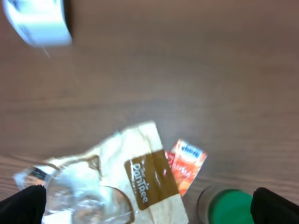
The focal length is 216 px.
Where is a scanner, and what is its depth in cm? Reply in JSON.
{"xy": [38, 19], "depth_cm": 34.7}
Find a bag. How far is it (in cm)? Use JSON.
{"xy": [131, 179], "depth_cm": 29.2}
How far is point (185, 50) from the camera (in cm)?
39.6
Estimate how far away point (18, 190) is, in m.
0.345
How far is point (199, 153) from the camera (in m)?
0.330
